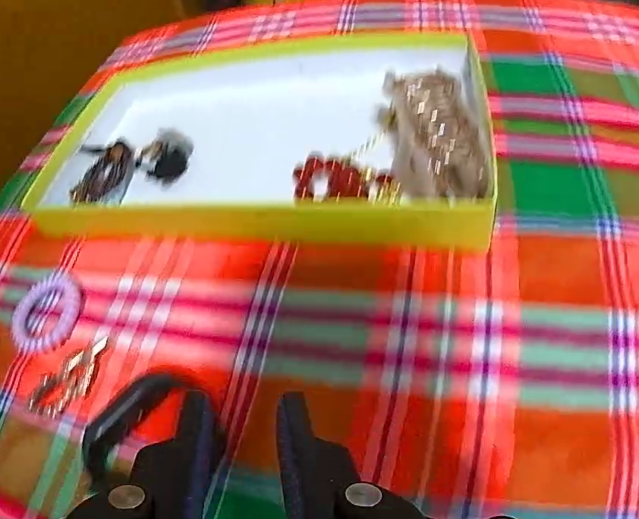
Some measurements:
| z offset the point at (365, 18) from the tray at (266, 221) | 143 mm |
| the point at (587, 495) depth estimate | 139 mm |
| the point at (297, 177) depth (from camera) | 229 mm |
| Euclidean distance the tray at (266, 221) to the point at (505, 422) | 140 mm |
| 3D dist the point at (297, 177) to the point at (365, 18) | 223 mm |
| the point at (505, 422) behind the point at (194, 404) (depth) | 54 mm |
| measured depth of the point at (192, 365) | 203 mm |
